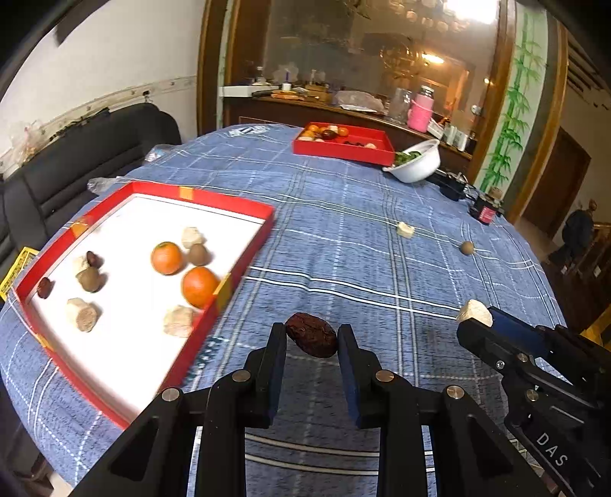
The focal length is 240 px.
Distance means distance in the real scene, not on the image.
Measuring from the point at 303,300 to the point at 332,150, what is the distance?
0.401m

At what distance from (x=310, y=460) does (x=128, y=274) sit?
23.4 cm

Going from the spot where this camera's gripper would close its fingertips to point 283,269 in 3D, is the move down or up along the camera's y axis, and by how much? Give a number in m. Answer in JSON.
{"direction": "up", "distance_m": 0.037}

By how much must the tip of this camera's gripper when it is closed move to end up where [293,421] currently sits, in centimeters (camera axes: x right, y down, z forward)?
(-0.9, 6.6, 0.5)

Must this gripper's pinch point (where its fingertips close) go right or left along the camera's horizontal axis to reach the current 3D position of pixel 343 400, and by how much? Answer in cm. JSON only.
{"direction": "right", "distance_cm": 2.7}

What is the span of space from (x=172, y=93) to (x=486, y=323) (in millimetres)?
1745

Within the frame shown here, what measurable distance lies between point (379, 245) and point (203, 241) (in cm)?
21.2

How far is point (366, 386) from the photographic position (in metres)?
0.075

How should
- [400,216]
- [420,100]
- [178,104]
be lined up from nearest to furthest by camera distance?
[400,216]
[420,100]
[178,104]

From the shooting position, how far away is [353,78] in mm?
790

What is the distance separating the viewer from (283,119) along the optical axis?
863 millimetres

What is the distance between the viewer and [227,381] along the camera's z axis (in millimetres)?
74

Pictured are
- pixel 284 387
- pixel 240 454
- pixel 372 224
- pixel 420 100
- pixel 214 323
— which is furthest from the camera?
pixel 420 100

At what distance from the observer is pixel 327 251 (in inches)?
10.29

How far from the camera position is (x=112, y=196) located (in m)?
0.250

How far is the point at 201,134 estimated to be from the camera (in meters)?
1.184

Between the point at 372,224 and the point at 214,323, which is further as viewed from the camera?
the point at 372,224

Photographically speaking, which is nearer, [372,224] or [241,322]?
[241,322]

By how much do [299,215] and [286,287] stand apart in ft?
0.411

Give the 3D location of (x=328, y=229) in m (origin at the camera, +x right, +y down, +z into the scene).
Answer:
(0.027, -0.051, 0.290)

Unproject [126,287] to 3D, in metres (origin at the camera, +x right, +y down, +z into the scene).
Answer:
(-0.178, 0.016, 0.181)

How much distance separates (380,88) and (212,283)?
3.565 feet

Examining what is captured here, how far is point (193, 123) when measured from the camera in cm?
121.8

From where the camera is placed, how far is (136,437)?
43 millimetres

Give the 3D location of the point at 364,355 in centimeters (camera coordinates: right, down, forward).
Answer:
(2.4, 3.5, 9.2)

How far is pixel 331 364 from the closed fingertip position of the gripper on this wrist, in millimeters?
57

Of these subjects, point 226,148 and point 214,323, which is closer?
point 214,323
